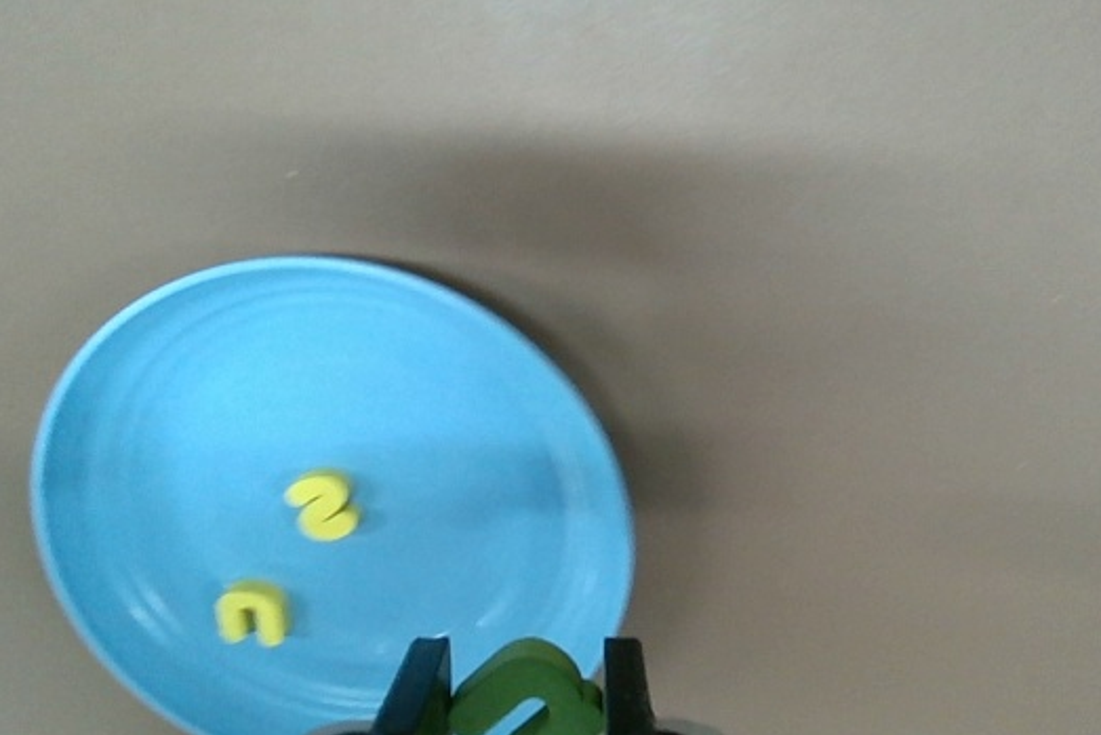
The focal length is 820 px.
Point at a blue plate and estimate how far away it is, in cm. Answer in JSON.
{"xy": [253, 375], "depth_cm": 26.8}
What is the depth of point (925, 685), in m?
0.311
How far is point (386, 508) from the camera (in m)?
0.284
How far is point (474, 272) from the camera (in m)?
0.260
